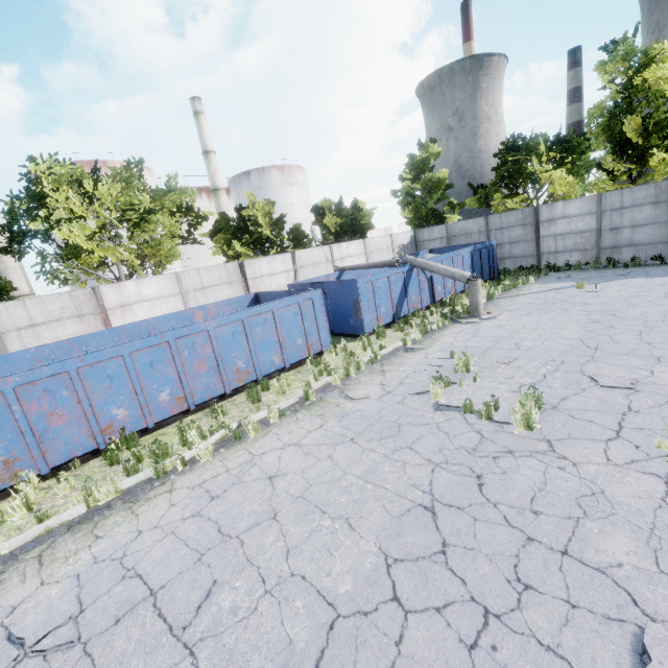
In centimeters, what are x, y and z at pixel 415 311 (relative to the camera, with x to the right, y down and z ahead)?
(354, -97, 1443)

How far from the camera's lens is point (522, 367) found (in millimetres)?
7875

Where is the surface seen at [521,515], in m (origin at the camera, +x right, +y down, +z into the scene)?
(2.26, 2.19, 4.04)

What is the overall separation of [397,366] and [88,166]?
4310cm

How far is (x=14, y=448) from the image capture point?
6375 mm

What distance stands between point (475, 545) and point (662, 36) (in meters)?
103

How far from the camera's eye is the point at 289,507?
15.9 ft

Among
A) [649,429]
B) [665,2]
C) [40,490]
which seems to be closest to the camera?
[649,429]

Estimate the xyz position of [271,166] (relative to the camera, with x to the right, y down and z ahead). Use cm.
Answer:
(-947, -2553, 5091)

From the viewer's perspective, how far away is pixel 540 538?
3711 millimetres

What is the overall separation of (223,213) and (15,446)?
53.7 ft

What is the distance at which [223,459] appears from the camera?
21.0 ft

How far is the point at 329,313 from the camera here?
13.7 metres

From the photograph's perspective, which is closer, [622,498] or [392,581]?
[392,581]

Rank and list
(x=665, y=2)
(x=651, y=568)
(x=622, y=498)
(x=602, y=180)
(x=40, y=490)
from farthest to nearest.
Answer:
(x=665, y=2), (x=602, y=180), (x=40, y=490), (x=622, y=498), (x=651, y=568)

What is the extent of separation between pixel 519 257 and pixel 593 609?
21599mm

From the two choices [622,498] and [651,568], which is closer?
[651,568]

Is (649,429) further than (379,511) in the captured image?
Yes

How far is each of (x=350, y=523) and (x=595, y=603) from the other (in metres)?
2.55

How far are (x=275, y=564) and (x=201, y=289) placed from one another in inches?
532

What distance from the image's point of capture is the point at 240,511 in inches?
195

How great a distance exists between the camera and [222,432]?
285 inches

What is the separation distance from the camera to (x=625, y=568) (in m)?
3.25
